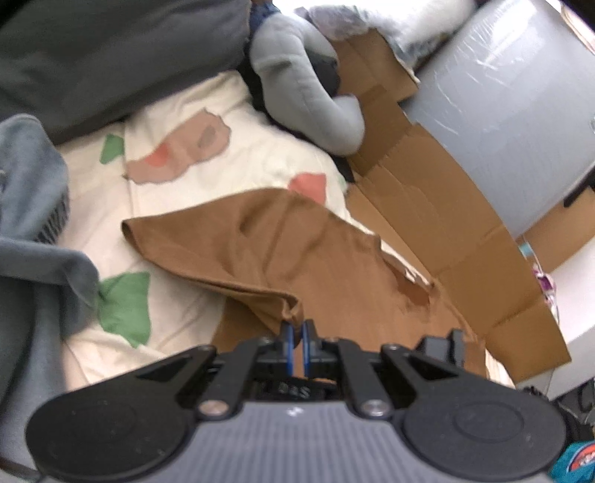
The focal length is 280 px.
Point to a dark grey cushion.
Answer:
[111,56]

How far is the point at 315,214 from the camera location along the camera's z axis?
14.15 inches

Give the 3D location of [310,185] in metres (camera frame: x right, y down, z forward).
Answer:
(0.024, -0.106, 0.373)

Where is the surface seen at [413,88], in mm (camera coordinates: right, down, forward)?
(252, -364, 451)

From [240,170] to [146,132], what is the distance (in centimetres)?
14.0

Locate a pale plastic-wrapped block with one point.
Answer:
[512,111]

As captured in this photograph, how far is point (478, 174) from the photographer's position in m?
0.49

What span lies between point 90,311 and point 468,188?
65.4 cm

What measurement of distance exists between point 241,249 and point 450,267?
52.8 centimetres

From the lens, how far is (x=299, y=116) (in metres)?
0.35

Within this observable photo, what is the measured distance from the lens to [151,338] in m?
0.19

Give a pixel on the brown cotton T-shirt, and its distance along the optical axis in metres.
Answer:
(298, 256), 0.314 metres

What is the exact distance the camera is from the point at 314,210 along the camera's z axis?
360mm

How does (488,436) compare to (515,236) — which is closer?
(488,436)

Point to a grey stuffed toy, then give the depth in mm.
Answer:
[300, 88], 324 mm

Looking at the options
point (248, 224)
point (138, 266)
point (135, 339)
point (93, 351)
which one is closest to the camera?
point (93, 351)

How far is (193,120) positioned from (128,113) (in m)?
0.10

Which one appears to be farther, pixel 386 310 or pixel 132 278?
pixel 386 310

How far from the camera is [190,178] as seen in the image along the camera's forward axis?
298mm

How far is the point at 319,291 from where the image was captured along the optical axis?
1.053 ft

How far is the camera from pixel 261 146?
1.113 ft

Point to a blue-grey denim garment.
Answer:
(33, 237)
